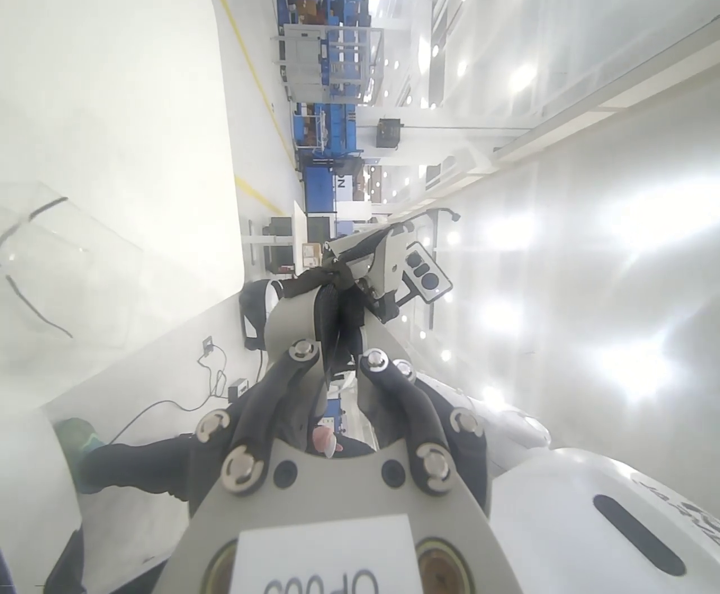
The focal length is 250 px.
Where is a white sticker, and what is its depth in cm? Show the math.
Position in the image: (346, 556)
Edge pixels: (236, 554), (415, 554)
Size in the image = 415 - 236 = 179 px
Physical size ~ 3.4 cm
Depth = focal length * physical size / size in the image = 250 * 3.4 / 179 = 4.7 cm
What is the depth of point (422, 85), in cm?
549.5
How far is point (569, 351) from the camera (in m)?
3.538
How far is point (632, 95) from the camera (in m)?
3.073
